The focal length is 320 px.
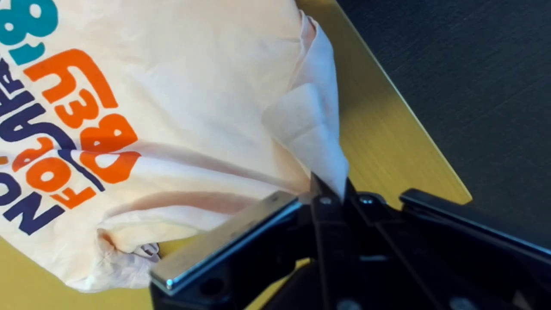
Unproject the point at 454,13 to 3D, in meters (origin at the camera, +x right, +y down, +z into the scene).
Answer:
(0.521, -0.415, 0.923)

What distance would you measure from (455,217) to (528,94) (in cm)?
117.8

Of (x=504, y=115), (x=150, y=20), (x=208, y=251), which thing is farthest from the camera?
(x=504, y=115)

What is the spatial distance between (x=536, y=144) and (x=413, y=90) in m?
0.472

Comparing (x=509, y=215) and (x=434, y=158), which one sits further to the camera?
(x=509, y=215)

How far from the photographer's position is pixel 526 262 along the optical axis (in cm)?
9.8

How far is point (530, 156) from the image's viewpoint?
109.4 cm

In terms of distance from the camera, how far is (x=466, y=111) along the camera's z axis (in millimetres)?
1045

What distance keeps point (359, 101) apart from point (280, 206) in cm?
16.2

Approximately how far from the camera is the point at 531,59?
958mm

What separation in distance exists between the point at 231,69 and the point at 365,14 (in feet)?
2.807

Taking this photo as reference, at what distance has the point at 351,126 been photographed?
26.6 cm

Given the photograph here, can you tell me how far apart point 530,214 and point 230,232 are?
1.450 metres

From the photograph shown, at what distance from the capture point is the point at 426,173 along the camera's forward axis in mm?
280

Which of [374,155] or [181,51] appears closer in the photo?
[181,51]

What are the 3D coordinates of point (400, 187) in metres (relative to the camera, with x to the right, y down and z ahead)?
(0.113, 0.028, 0.288)

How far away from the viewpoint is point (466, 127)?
1071 mm

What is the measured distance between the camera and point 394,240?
9.6 cm

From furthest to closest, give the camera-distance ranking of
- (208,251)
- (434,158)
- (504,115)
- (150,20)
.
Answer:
(504,115) > (434,158) > (150,20) > (208,251)

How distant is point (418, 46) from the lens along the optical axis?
96.9 centimetres

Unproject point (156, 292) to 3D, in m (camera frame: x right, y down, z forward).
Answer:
(-0.033, 0.038, 0.088)

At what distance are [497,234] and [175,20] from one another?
0.230 m
